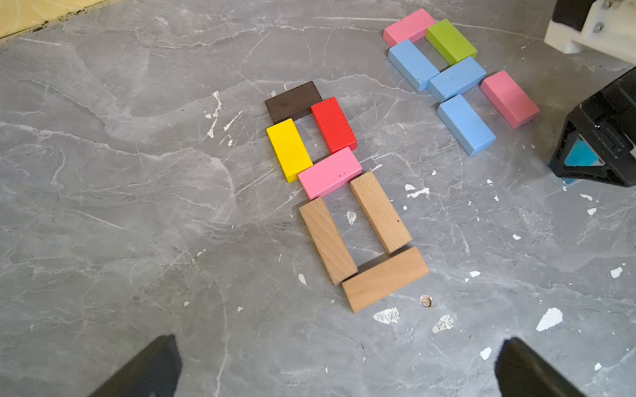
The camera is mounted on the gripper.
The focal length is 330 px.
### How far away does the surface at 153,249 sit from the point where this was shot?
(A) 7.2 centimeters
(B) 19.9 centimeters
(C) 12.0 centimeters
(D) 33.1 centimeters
(D) 33.1 centimeters

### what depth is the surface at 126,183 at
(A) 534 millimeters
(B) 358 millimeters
(B) 358 millimeters

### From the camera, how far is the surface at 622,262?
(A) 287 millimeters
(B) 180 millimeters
(A) 287 millimeters

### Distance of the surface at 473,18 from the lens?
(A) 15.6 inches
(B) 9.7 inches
(A) 15.6 inches

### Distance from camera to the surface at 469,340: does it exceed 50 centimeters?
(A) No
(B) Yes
(A) No

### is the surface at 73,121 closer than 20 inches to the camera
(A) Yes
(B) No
(A) Yes

